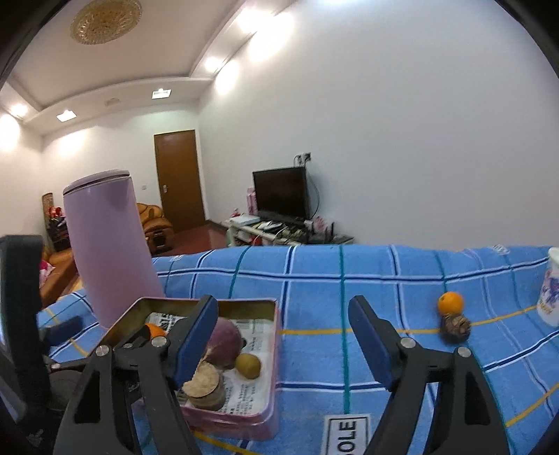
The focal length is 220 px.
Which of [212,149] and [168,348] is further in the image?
[212,149]

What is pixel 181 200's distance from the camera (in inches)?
154.43

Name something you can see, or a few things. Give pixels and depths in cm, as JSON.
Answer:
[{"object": "dark fruit", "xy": [455, 327], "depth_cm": 16.8}, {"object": "orange", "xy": [450, 303], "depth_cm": 20.0}]

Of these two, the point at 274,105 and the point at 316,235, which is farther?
the point at 274,105

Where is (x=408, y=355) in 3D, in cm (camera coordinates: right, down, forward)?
(4.9, 4.4, 6.4)

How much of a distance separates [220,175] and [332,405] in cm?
356.1

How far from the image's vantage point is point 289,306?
0.906 feet

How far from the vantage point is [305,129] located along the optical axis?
5.420 ft

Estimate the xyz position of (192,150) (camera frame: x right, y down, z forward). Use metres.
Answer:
(-1.831, -1.856, 3.851)

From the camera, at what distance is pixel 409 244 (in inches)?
47.52

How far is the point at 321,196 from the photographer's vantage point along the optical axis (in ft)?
5.664

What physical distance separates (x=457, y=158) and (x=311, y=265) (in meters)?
1.146

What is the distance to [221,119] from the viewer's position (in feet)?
9.416

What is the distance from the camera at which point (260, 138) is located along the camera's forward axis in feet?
7.227

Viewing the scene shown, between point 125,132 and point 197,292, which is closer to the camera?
point 197,292

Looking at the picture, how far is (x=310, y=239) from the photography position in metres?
1.494

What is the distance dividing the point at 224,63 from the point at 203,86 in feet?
2.861

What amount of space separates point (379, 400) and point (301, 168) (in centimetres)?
166.4
